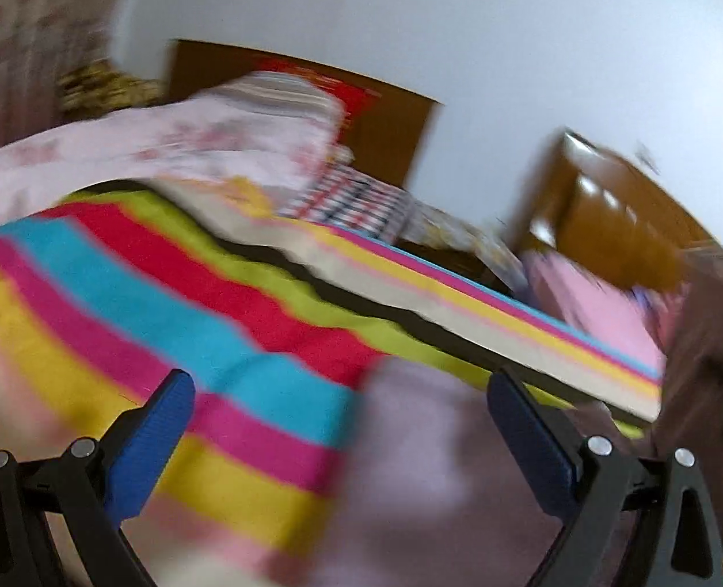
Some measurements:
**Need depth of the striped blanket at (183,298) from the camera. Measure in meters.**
0.277

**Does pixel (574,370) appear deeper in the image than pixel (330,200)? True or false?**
false

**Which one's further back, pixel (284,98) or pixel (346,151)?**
pixel (346,151)

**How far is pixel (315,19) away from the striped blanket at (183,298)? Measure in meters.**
1.648

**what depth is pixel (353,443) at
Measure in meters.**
0.228

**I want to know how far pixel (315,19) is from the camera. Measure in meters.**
1.300

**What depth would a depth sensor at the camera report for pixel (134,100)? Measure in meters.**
1.318

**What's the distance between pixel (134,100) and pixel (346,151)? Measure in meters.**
1.133

